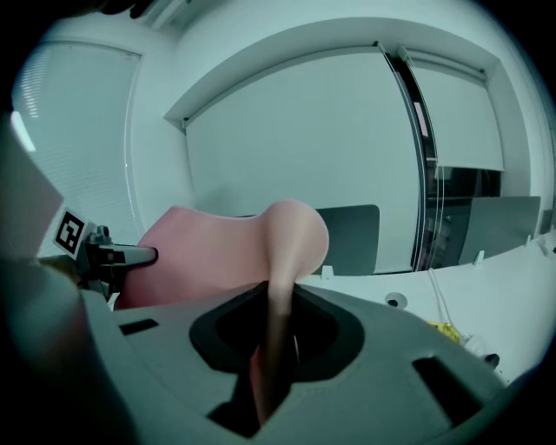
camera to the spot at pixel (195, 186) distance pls about 80.2 cm
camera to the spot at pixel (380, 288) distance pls about 31.7 cm
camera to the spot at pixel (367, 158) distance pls about 42.4 cm
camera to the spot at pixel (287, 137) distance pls about 51.3 cm
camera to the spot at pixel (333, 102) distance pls about 40.4 cm
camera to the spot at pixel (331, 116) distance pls about 42.5 cm
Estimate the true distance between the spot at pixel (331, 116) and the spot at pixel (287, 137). about 20.2 cm
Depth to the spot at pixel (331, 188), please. about 50.8 cm
